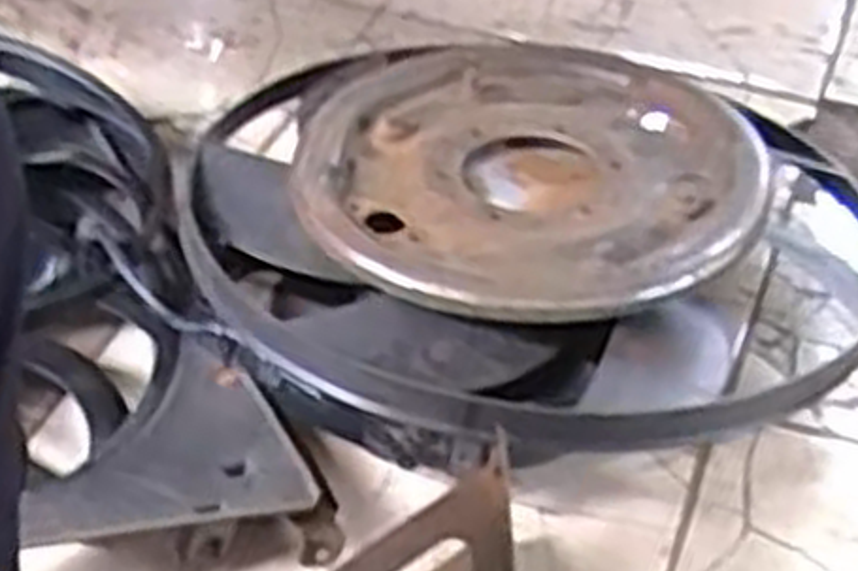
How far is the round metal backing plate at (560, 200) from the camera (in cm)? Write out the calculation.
Edges: (289, 182), (772, 182)
True size ≈ 31.7 cm
Size in pixels = 772 - 289 = 483 px
Focal length ≈ 1430 px
Distance from the camera = focal length · true size / size in pixels = 1430 · 31.7 / 483 = 93.9 cm
